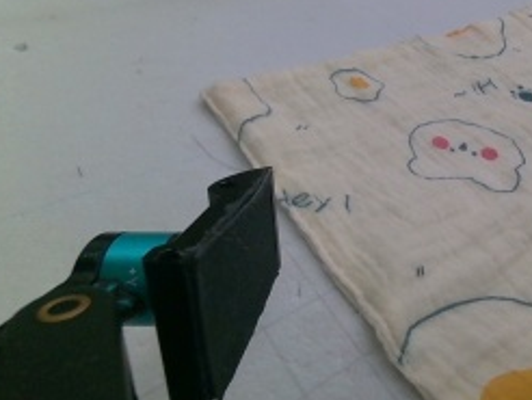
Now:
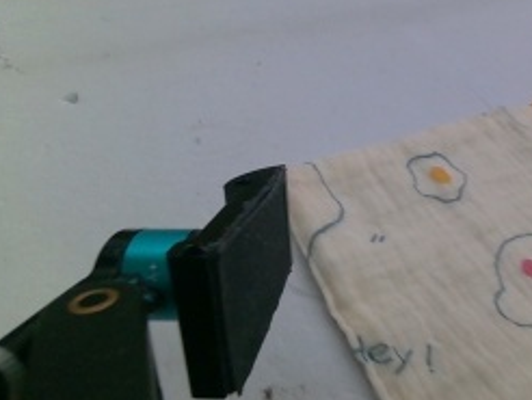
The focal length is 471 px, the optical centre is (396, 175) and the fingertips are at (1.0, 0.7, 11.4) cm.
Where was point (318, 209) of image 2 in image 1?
[248, 107]
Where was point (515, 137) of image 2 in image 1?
[430, 57]
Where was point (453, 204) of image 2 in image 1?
[371, 103]
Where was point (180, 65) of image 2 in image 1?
[122, 22]
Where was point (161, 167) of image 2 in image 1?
[106, 91]
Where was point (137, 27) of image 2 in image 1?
out of view
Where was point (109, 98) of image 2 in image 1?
[55, 46]
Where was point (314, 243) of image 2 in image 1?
[243, 128]
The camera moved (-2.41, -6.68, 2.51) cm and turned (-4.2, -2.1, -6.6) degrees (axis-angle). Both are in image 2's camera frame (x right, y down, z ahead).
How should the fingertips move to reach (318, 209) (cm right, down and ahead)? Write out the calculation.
Same point in image 1: (248, 107)
Lens distortion: small
Without the rotation = (248, 107) rotated by (4.2, 2.1, 6.6) degrees = (275, 57)
Parallax in y = 57 - 209 = -152 px
Pixels from centre = 57 - 175 = -118 px
Depth = (focal length × move down - pixels from centre × move ahead) / parallax = (471 × (-6.68) - (-118) × 2.51) / (-152) = (-3146.28 - (-296.18)) / (-152) = -2850.1 / (-152) = 18.8 cm
Right of the camera = (x - centre x) × depth / focal length = (318 - 396) × 18.8 / 471 = -3.1 cm
Down from the camera = (y - centre y) × depth / focal length = (209 - 175) × 18.8 / 471 = 1.4 cm
Offset = (right, down, depth) - fingertips = (-3.1, 1.4, 18.8) - (1.0, 0.7, 11.4) = (-4.1, 0.7, 7.4) cm
Between the fingers? no
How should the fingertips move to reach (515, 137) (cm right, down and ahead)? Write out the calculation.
Same point in image 1: (430, 57)
Lens distortion: small
Without the rotation = (430, 57) rotated by (4.2, 2.1, 6.6) degrees = (464, 25)
Parallax in y = 25 - 137 = -112 px
Pixels from centre = 25 - 175 = -150 px
Depth = (focal length × move down - pixels from centre × move ahead) / parallax = (471 × (-6.68) - (-150) × 2.51) / (-112) = (-3146.28 - (-376.5)) / (-112) = -2769.78 / (-112) = 24.7 cm
Right of the camera = (x - centre x) × depth / focal length = (515 - 396) × 24.7 / 471 = 6.2 cm
Down from the camera = (y - centre y) × depth / focal length = (137 - 175) × 24.7 / 471 = -2.0 cm
Offset = (right, down, depth) - fingertips = (6.2, -2.0, 24.7) - (1.0, 0.7, 11.4) = (5.2, -2.7, 13.3) cm
Between the fingers? no
